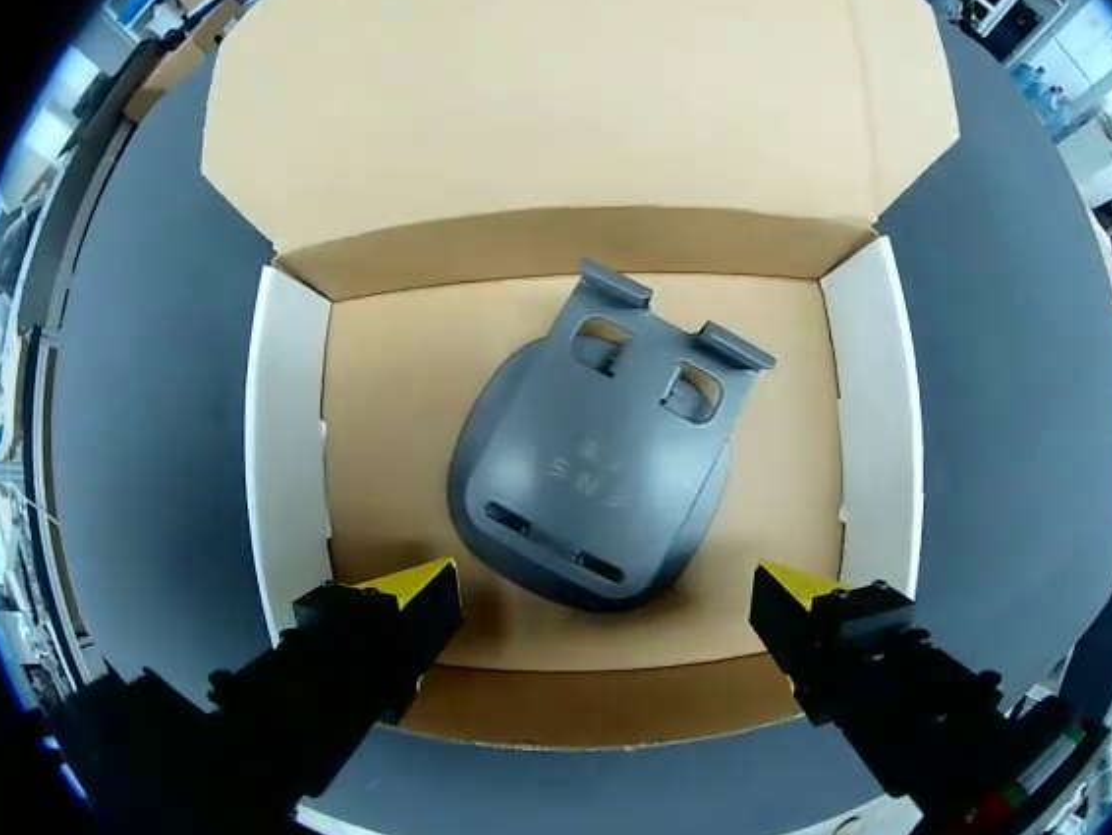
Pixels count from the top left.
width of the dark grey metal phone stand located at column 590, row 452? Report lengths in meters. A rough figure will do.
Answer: 0.08 meters
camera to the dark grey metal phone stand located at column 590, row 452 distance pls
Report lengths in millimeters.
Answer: 110 millimeters
